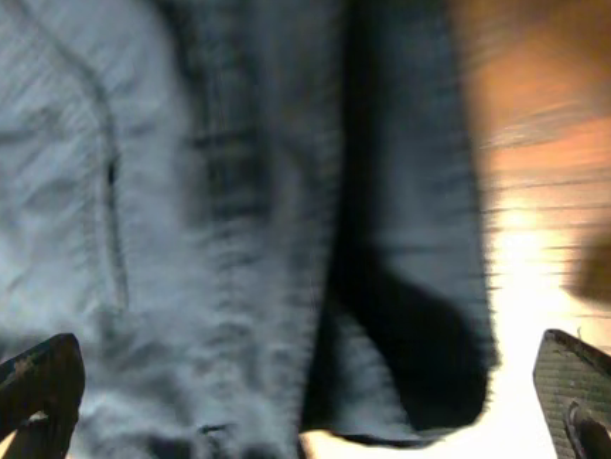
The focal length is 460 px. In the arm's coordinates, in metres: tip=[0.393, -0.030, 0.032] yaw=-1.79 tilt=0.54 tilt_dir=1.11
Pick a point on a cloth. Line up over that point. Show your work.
Cloth: pixel (166, 177)
Where the gripper would land: (381, 287)
Error right in the picture ≈ -0.073 m
Error up in the picture ≈ 0.025 m
Picture right, in the arm's axes = (cos(yaw), sin(yaw)) = (cos(-1.79), sin(-1.79)) = (-0.217, -0.976)
Picture up, in the arm's axes = (-sin(yaw), cos(yaw)) = (0.976, -0.217)
Move = error right × picture right + error up × picture up = -0.073 × (-0.217, -0.976) + 0.025 × (0.976, -0.217) = (0.040, 0.066) m
Goal = tip + move = (0.393, -0.030) + (0.040, 0.066) = (0.433, 0.036) m
Distance to move = √(0.040² + 0.066²) = 0.077 m
Already lined up (within 0.02 m)? 0.077 ≥ 0.02, so no
